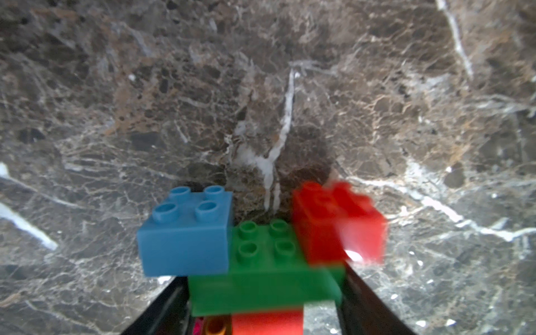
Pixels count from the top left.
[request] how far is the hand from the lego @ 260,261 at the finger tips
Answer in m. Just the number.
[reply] 0.021
